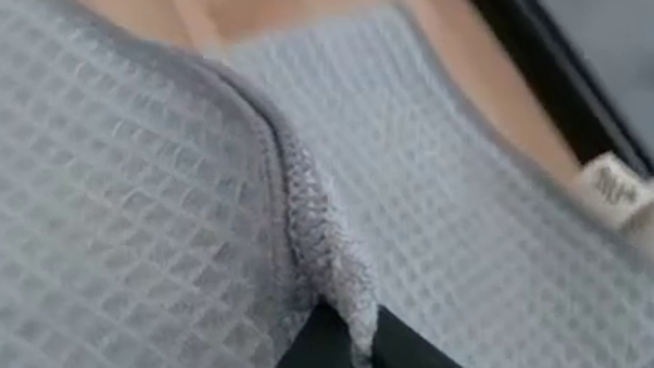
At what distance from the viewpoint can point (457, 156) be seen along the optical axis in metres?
0.251

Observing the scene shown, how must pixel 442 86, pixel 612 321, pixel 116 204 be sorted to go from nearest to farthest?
1. pixel 116 204
2. pixel 612 321
3. pixel 442 86

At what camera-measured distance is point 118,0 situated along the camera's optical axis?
0.232 meters

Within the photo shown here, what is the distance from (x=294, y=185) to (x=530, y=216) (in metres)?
0.149

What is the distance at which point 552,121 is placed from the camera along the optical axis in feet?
0.959

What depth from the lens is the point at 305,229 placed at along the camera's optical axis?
0.116 m

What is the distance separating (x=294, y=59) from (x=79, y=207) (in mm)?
113

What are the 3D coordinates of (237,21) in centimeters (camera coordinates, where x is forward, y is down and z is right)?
(25.0, -6.6, -3.7)

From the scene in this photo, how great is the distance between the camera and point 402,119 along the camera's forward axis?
25.3cm

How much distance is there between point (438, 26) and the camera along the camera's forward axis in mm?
299

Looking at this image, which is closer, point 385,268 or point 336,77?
point 385,268

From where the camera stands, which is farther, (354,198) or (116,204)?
(354,198)

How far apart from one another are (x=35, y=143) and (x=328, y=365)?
5.54 inches

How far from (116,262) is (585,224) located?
176 mm

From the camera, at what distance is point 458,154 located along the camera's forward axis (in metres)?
0.252

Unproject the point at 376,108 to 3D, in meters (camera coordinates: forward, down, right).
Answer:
(0.251, -0.030, 0.020)

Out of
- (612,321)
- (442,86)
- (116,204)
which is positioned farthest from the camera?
(442,86)

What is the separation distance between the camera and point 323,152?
0.742ft

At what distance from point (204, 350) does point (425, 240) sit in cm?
9.9

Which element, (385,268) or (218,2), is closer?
(385,268)

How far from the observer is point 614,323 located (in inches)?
8.61

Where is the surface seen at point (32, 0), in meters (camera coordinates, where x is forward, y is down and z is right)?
(0.210, -0.064, -0.104)
